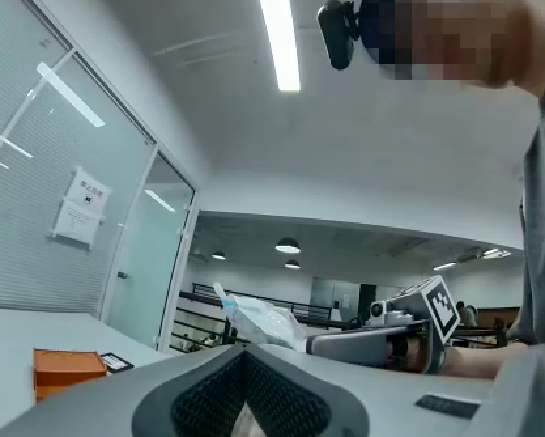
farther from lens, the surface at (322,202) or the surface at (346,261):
The surface at (346,261).
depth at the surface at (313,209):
2.41 m.
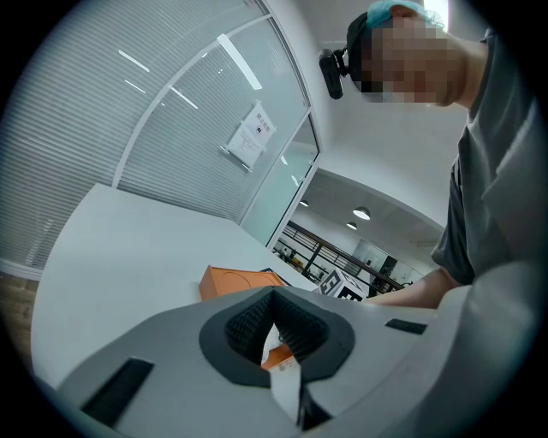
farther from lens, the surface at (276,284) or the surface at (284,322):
The surface at (276,284).
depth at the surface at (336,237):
5.25 m.
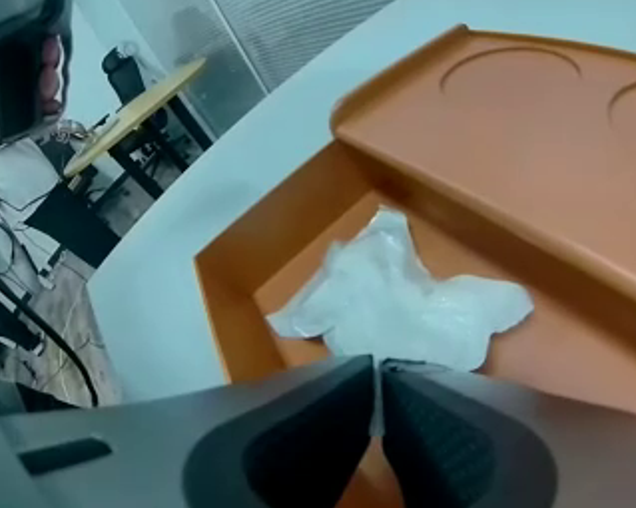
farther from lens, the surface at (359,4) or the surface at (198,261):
The surface at (359,4).
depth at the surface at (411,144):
0.14 m.
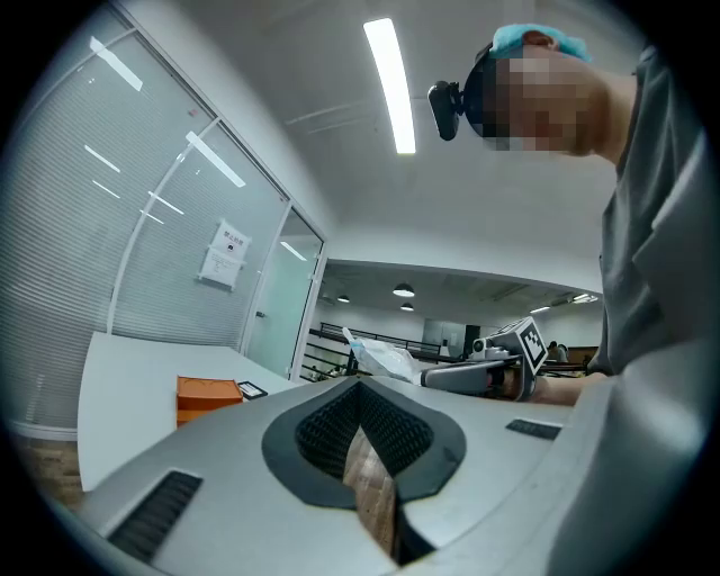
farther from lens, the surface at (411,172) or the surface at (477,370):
The surface at (411,172).
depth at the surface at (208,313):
1.06 m.
